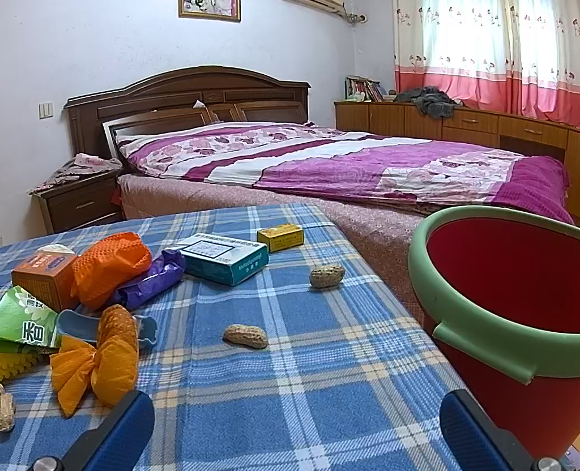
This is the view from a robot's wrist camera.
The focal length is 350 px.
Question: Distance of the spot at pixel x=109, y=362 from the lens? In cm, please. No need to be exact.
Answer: about 15 centimetres

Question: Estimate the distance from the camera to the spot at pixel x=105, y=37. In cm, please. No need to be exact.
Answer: about 171 centimetres

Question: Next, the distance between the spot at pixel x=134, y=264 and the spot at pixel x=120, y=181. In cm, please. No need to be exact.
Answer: about 168 centimetres

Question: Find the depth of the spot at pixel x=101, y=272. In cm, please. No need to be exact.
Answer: about 21 centimetres

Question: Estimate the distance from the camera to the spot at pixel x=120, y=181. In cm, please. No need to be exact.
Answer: about 169 centimetres

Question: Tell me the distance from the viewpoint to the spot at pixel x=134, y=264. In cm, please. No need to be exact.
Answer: about 24 centimetres

